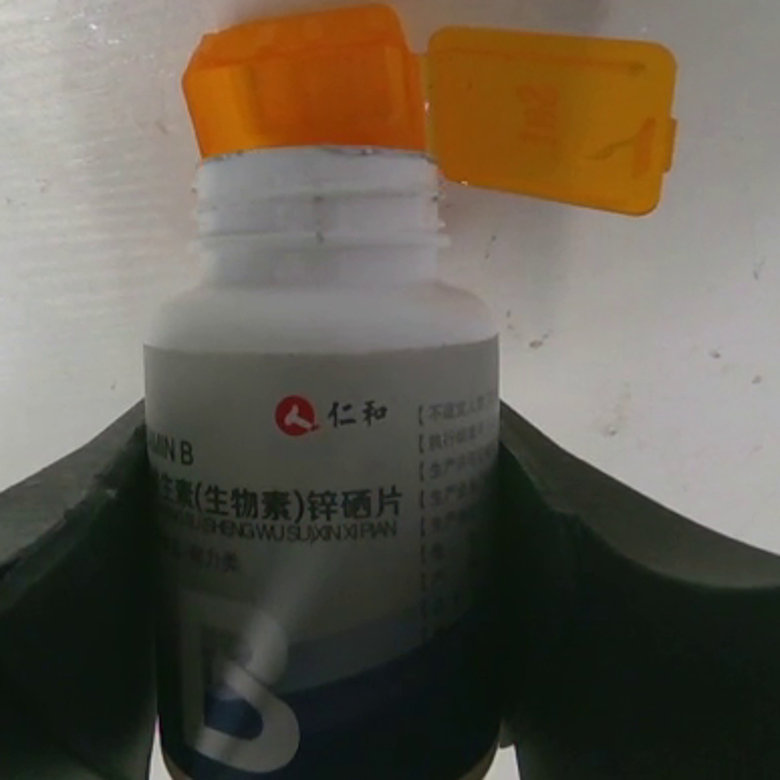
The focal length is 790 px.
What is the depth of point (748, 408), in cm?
21.3
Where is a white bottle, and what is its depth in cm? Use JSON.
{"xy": [321, 379], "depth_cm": 9.1}
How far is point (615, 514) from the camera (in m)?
0.084
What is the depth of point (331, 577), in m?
0.093
